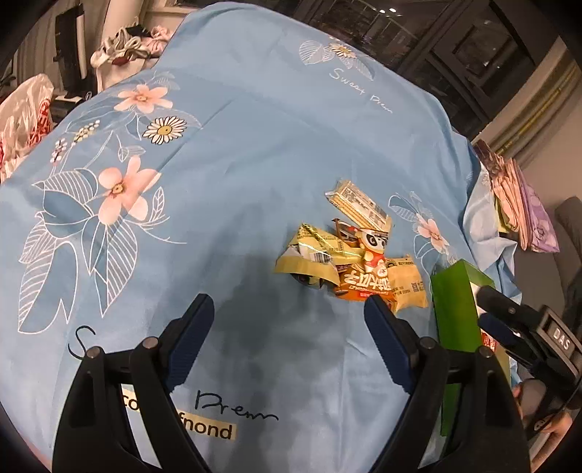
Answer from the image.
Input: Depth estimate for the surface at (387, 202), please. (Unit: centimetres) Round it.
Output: ~38 cm
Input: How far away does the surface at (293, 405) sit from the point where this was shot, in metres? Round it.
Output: ~0.15 m
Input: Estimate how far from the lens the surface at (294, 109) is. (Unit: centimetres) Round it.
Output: ~42 cm
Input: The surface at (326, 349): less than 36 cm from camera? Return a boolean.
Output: True
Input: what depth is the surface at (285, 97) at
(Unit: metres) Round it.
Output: ~0.41 m
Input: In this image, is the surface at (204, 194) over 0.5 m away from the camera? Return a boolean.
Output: False
